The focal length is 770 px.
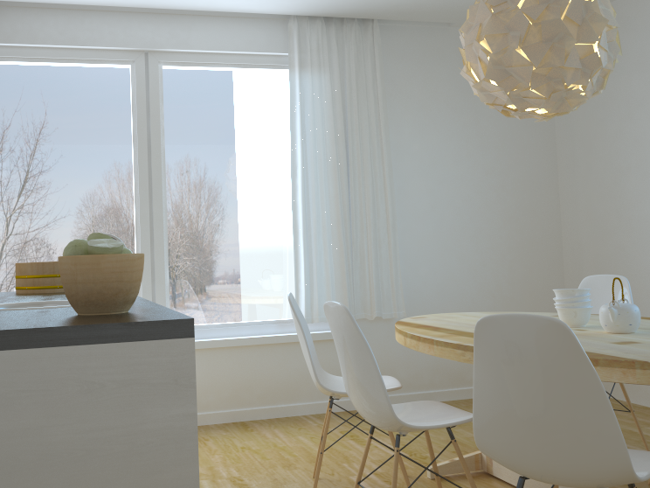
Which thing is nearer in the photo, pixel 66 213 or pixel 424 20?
pixel 66 213

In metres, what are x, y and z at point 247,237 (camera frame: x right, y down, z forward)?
(-0.53, -0.05, 5.25)

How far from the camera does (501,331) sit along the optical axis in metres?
2.05

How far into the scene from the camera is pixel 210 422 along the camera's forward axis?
503cm

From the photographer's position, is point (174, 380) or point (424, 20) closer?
point (174, 380)

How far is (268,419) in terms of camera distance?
5.15 m

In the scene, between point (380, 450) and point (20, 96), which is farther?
point (20, 96)

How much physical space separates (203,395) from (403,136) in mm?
2272

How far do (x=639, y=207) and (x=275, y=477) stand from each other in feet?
9.88

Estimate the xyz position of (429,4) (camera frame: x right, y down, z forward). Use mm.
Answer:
(696, -1596, 5148)

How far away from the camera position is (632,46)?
16.9 feet

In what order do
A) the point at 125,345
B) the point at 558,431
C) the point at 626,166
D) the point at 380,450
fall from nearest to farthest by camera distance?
the point at 125,345
the point at 558,431
the point at 380,450
the point at 626,166

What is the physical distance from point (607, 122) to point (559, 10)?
2.70m

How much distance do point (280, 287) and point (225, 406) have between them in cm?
87

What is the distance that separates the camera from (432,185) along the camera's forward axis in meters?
5.62

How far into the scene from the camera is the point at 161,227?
5026 mm

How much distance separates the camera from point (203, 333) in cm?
510

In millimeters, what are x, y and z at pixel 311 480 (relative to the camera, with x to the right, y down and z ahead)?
(-67, 1123, 3738)

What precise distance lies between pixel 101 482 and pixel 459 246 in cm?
440

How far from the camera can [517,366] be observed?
204cm

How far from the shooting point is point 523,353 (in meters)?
2.02

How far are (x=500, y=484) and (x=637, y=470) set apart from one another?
5.02ft

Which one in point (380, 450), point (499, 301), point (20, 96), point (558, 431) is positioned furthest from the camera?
point (499, 301)
